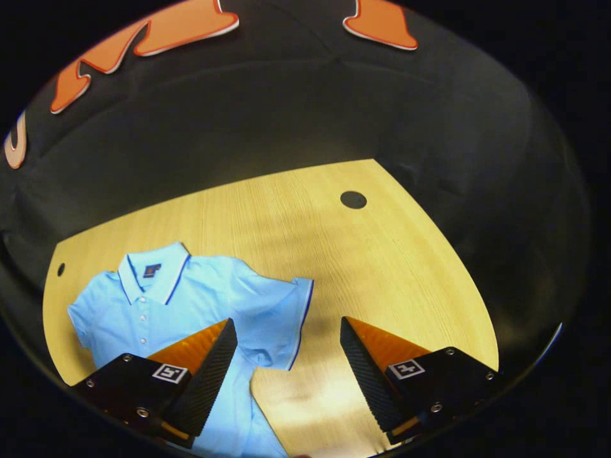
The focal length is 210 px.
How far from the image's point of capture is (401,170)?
0.51m

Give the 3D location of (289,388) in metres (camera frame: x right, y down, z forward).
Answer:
(-0.012, 0.218, 0.174)

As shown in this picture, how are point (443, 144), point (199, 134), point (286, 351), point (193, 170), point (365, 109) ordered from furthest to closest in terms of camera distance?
1. point (443, 144)
2. point (193, 170)
3. point (365, 109)
4. point (199, 134)
5. point (286, 351)

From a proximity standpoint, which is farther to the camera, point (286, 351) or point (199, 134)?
point (199, 134)

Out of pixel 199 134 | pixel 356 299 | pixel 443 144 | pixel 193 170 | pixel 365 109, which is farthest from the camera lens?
pixel 443 144

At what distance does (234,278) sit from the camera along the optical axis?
0.932 ft

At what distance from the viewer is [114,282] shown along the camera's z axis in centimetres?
24.9

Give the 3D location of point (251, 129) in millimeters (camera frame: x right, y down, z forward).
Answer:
(-93, -209, 325)

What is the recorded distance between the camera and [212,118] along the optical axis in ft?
0.90

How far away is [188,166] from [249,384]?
0.44m

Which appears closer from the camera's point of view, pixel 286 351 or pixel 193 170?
pixel 286 351

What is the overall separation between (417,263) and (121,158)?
0.58 m

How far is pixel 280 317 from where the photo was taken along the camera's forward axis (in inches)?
9.59

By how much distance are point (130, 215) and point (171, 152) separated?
0.25 metres

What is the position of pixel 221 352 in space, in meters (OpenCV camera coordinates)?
(-0.049, 0.086, 0.095)

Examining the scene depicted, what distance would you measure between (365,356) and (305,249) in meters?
0.24

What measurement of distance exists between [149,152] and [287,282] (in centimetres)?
36.8

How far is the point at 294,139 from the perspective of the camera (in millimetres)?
378

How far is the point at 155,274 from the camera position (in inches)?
10.89

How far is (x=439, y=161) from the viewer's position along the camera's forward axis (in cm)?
44.3

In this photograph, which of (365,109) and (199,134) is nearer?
(199,134)

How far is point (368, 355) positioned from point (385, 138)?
19.40 inches

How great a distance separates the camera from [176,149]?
0.30m
